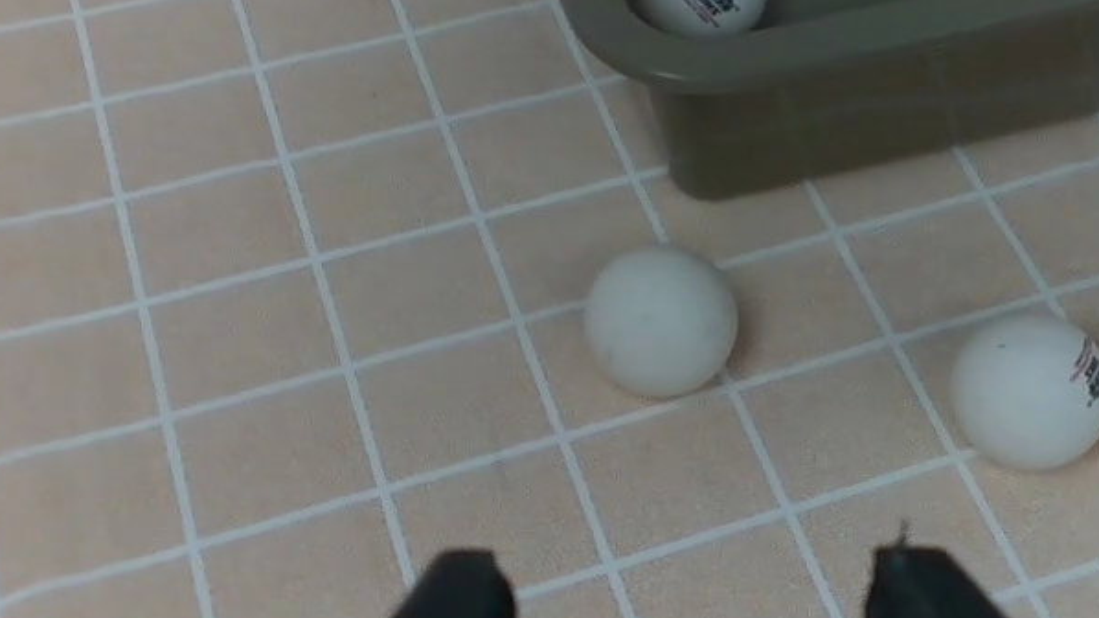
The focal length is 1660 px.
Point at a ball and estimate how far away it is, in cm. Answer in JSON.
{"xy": [1031, 368], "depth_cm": 40.7}
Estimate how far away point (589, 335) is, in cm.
43.0
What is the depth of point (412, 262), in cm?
46.7
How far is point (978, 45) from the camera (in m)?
0.412
